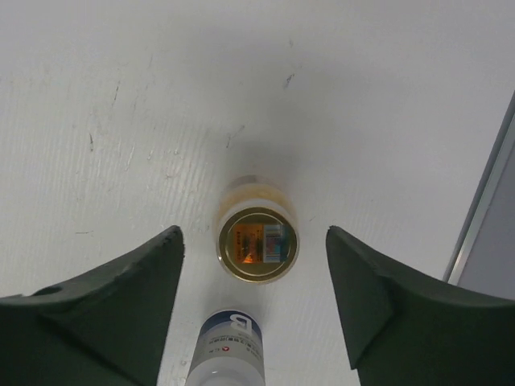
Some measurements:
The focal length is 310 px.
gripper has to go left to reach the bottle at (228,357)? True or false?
True.
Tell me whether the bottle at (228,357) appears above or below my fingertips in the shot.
Below.
